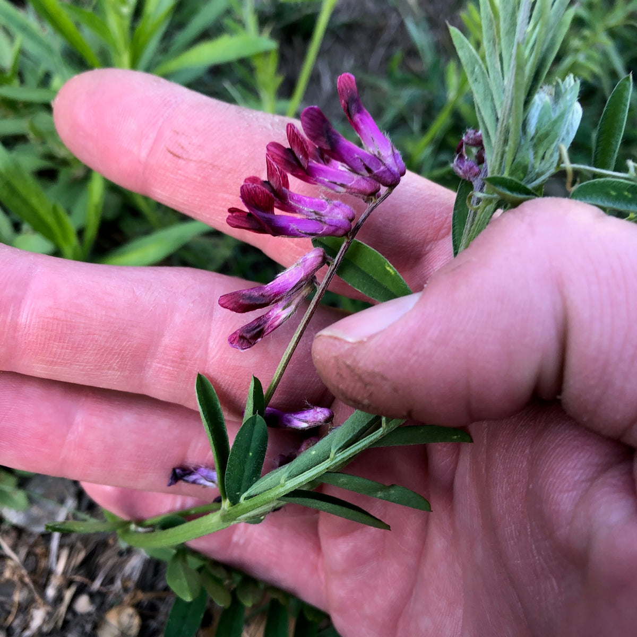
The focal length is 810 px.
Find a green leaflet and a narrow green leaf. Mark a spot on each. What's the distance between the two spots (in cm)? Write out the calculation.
Green leaflet: at (214, 427), depth ≈ 12.2 cm
Narrow green leaf: at (315, 452), depth ≈ 11.7 cm
Difference across the image ≈ 1.5 cm
Depth difference = 12.2 − 11.7 = 0.5 cm
Distance = √(difference across the image² + depth difference²) = √(1.5² + 0.5²) = 1.6 cm
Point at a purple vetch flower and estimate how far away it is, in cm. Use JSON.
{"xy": [282, 223], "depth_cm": 11.6}
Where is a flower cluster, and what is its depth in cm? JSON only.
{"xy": [309, 211], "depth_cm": 11.7}
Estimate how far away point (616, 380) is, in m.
0.095
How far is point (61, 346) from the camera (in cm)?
13.7
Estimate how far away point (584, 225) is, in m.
0.094
